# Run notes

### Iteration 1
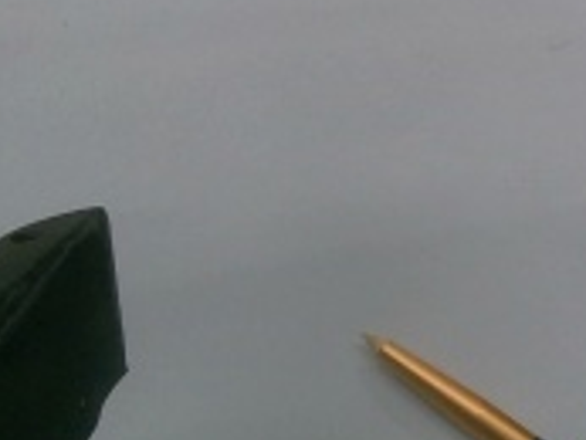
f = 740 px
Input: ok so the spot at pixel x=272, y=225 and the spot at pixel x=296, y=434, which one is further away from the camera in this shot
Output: the spot at pixel x=272, y=225
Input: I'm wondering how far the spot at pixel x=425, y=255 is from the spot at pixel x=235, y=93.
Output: 0.064 metres
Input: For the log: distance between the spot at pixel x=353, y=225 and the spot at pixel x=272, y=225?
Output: 0.019 metres
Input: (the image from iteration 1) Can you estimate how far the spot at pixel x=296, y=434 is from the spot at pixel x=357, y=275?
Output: 0.037 metres

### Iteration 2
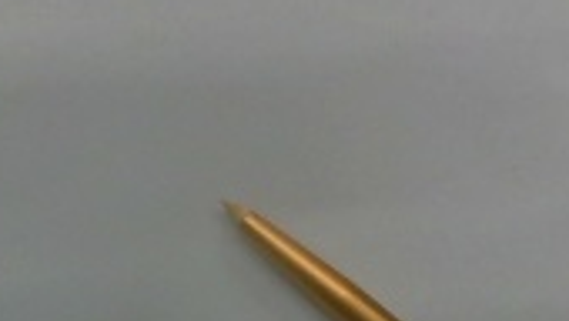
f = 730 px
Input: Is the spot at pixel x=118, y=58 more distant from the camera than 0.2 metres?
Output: nope
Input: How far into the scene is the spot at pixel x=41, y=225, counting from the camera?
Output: 0.131 metres
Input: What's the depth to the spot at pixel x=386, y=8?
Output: 0.163 metres
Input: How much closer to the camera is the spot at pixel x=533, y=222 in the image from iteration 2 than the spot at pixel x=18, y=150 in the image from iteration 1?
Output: 0.026 metres
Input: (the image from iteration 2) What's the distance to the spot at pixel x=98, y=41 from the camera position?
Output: 0.145 metres
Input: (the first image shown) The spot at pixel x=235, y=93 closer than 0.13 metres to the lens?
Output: nope
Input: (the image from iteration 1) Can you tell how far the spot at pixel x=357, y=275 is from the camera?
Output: 0.166 metres
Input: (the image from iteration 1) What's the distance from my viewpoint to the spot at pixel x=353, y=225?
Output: 0.172 metres
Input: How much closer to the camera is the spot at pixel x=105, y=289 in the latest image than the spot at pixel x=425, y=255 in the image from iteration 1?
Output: 0.038 metres
